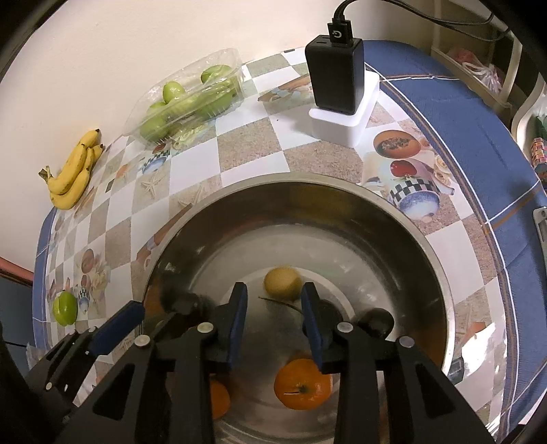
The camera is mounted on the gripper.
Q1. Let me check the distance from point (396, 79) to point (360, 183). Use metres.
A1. Roughly 0.207 m

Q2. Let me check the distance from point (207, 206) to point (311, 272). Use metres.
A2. Roughly 0.092 m

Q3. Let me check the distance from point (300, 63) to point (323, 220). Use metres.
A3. Roughly 0.280 m

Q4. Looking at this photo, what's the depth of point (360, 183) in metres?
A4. Roughly 0.165 m

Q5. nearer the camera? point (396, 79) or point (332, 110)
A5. Point (332, 110)

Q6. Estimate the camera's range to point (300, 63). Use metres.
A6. Roughly 0.249 m

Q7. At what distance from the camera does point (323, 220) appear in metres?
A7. Roughly 0.151 m

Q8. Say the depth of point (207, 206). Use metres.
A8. Roughly 0.154 m

